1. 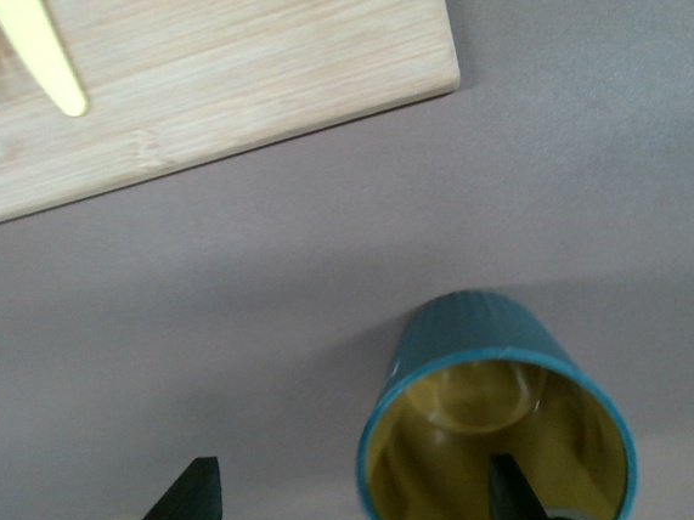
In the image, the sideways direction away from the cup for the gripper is left.
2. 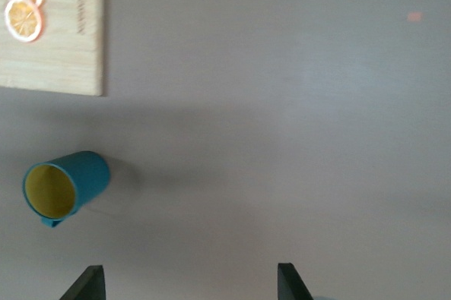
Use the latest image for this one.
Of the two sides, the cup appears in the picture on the left.
